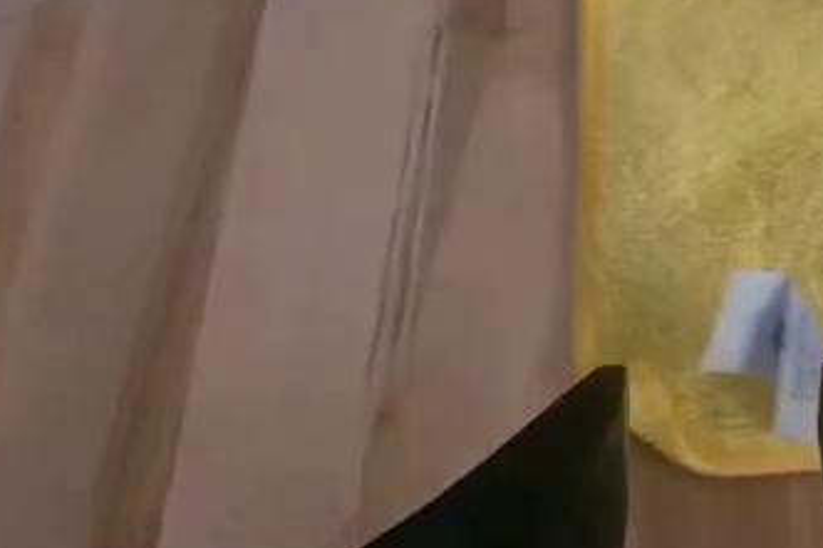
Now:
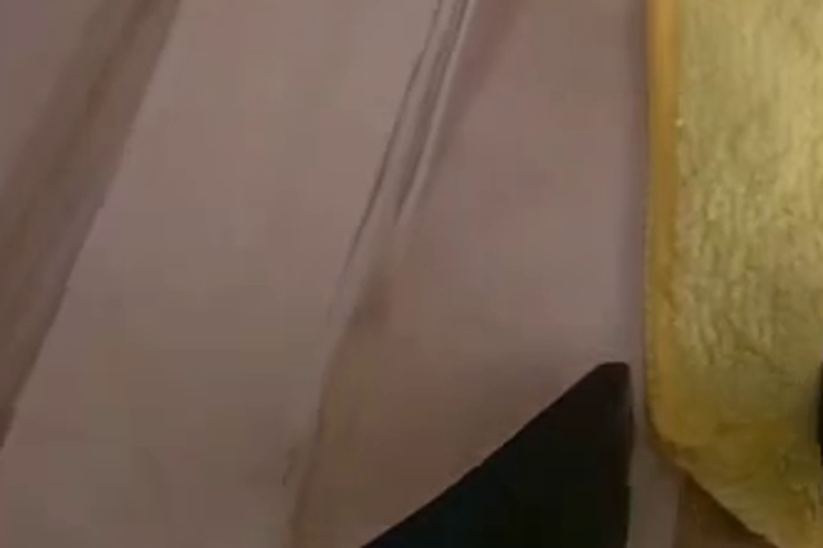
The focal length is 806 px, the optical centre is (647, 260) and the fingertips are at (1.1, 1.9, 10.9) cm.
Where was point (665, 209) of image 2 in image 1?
[588, 214]
